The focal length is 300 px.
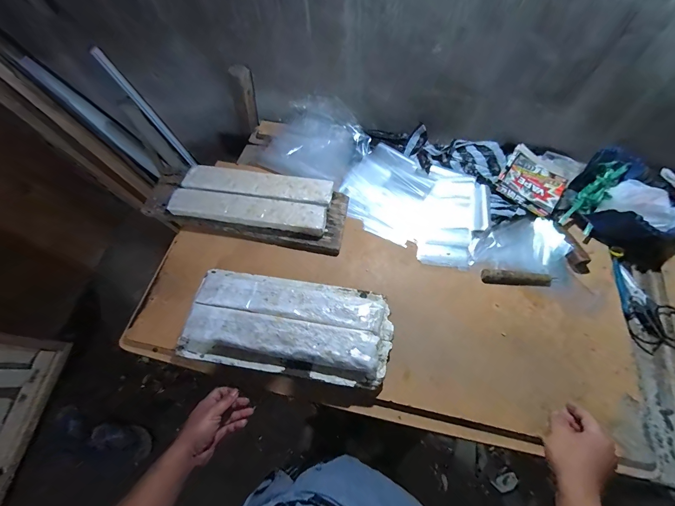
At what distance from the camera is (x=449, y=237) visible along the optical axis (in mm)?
712

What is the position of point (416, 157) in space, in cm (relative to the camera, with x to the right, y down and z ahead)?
(21.1, -25.6, 79.4)

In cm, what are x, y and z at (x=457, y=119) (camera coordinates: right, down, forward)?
(31.6, -35.3, 78.2)

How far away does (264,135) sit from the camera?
91.4 centimetres

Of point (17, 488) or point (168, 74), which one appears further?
point (17, 488)

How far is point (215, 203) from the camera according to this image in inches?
27.00

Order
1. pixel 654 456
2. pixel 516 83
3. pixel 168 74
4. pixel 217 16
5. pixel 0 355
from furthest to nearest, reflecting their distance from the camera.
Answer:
pixel 0 355, pixel 168 74, pixel 217 16, pixel 516 83, pixel 654 456

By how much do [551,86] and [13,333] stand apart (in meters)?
1.856

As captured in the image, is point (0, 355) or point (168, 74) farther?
point (0, 355)

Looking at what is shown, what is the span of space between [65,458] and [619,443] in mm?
1807

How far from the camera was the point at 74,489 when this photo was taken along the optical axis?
1129 millimetres

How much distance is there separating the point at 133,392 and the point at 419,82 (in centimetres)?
167.6

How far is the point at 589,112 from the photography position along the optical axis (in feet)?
2.210

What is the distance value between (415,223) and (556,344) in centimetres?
38.2

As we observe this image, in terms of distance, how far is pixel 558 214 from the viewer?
748mm

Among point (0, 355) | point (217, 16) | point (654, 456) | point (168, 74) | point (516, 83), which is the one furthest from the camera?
point (0, 355)

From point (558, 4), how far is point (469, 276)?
1.707 ft

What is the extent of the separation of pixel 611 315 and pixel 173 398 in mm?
1631

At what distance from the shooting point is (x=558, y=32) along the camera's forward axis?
0.561m

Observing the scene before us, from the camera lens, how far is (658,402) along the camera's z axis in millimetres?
581

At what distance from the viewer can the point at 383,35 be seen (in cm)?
63.2

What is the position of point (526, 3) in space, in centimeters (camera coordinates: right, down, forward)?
(33.8, -44.8, 53.1)

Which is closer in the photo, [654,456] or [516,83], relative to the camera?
[654,456]
